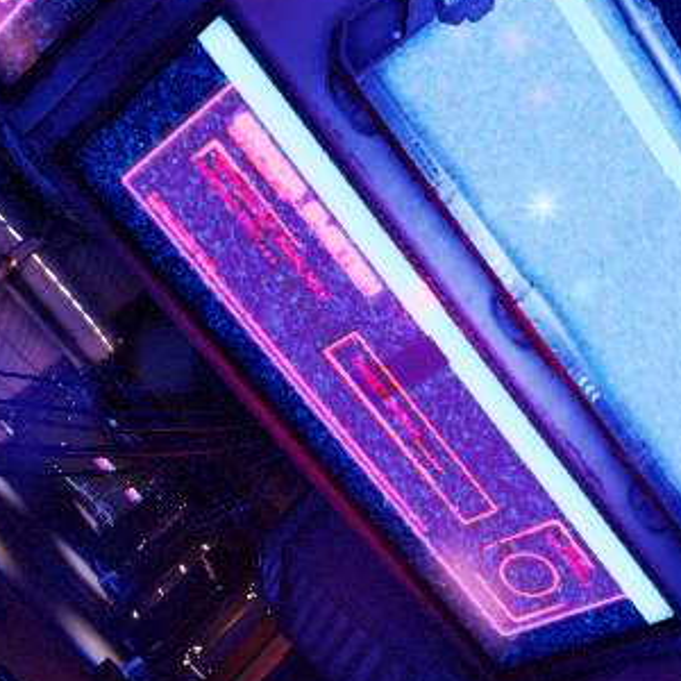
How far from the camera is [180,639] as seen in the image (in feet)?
122

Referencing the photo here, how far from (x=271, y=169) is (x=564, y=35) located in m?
1.71

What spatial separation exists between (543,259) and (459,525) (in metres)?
1.92

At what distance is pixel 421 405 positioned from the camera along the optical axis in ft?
14.6

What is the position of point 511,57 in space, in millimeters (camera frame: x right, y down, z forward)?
(887, -1475, 3682)

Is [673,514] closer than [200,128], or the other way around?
[200,128]

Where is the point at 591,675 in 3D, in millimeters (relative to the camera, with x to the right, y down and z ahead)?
(1689, 2237, 5086)

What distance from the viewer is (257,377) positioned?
4.65 meters

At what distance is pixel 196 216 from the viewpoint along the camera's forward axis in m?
4.19

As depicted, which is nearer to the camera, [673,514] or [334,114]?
[334,114]

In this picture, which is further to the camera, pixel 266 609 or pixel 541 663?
pixel 266 609

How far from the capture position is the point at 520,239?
3823 millimetres

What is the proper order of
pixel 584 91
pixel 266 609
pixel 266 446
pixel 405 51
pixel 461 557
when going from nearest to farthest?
pixel 405 51
pixel 584 91
pixel 461 557
pixel 266 446
pixel 266 609

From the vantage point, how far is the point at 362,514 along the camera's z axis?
491 cm

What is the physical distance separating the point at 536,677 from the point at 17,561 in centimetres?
3419

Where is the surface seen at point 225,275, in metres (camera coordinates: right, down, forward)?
(-0.69, -0.40, 4.34)

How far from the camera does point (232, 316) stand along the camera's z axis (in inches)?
176

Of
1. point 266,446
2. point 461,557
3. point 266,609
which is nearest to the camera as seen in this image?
point 461,557

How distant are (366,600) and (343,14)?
224 inches

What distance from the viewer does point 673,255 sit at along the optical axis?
407cm

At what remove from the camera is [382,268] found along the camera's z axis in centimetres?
409

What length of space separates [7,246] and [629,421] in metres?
20.6

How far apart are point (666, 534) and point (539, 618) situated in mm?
1069
